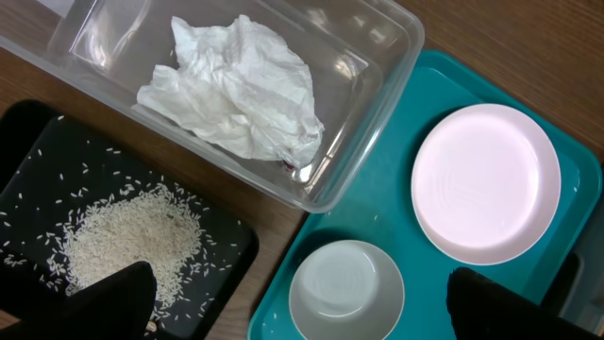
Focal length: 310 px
What's the horizontal offset of the plate at 485,178 from the tool tip in this view in millimeters? Roughly is fine. Leave out the unit. Count right as positive.
Answer: +224
What's the horizontal offset of the bowl at 346,289 from the tool tip in this view in millimeters? Roughly is fine. Leave out the unit. Use signs: + is right.
Answer: +52
What's the depth to the bowl at 346,289 in millimeters? Roughly is fine. Leave out the unit.
Answer: 357
